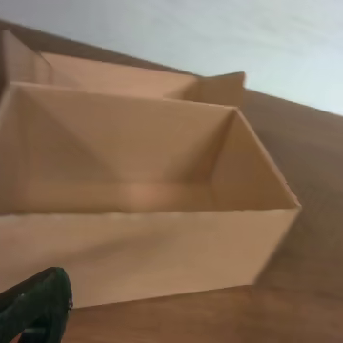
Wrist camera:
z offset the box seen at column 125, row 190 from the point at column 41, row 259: 14.1 centimetres
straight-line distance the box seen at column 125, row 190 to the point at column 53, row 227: 15.8 centimetres
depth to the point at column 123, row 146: 30.3 centimetres
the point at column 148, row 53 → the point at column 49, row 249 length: 47.3 centimetres
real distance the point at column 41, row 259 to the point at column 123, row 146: 14.0 centimetres
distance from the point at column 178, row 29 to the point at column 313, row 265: 44.2 centimetres
